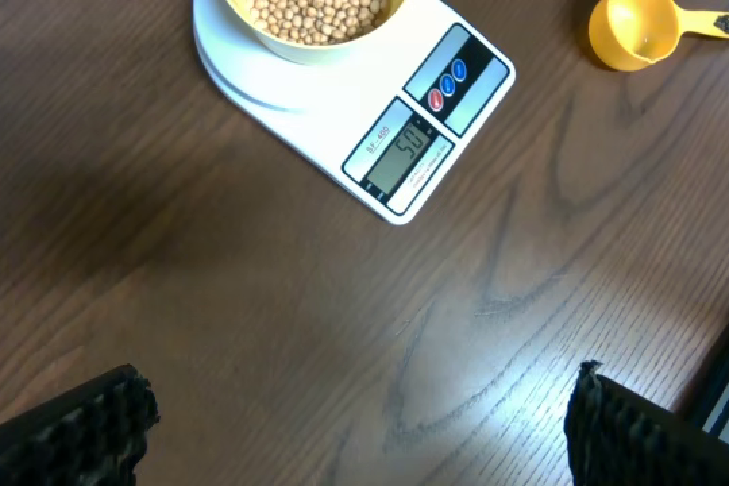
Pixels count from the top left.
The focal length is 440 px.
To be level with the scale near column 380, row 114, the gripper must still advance 24.5 cm.
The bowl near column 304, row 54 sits 22.5 cm from the gripper's fingertips.
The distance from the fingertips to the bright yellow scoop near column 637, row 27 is 38.1 cm.
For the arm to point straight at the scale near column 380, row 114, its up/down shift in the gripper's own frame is 1.8 cm up.
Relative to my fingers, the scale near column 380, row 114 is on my right.
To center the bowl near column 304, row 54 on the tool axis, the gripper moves 3.6 cm left and 5.8 cm up.
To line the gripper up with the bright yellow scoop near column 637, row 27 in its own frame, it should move 21.2 cm right and 7.4 cm up.
